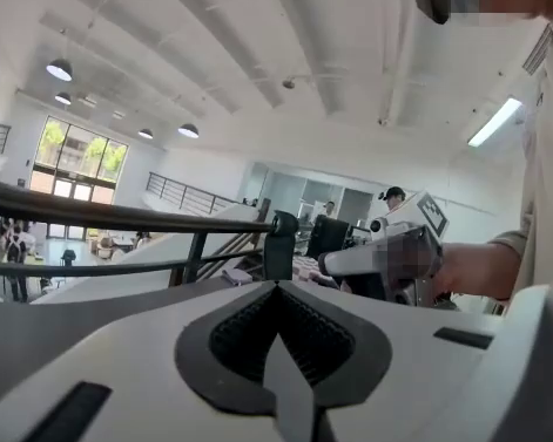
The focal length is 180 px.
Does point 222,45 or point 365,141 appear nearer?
point 222,45

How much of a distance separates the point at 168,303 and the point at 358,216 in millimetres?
5150

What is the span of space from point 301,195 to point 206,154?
10.910 feet

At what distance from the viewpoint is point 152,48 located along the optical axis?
208.9cm

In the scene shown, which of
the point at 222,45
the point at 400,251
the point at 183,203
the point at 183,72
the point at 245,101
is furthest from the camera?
the point at 183,203

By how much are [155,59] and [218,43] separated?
1883 mm

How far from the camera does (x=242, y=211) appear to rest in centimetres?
345.4

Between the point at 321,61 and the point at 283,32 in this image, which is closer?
the point at 283,32

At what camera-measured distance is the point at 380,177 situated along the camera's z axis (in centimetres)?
306.9

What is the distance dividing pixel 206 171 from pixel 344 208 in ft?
14.286

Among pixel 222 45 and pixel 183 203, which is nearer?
pixel 222 45

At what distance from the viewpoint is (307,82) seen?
255.2 centimetres

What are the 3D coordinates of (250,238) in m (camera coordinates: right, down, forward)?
(-0.609, 0.423, 4.190)

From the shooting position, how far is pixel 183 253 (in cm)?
244.6

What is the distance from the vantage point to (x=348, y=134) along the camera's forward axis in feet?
10.959

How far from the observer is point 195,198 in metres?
5.254

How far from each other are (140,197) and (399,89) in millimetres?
8860

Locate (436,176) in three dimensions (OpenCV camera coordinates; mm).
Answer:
(3010, -736, 2590)

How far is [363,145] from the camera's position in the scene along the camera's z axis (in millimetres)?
3207

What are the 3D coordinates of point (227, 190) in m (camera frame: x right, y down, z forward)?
(-1.371, -0.829, 4.747)

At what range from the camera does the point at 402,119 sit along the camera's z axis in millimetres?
2638

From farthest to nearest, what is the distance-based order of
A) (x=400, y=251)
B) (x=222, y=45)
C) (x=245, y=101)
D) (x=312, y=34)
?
(x=245, y=101) → (x=222, y=45) → (x=312, y=34) → (x=400, y=251)

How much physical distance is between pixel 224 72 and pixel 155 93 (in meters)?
2.682
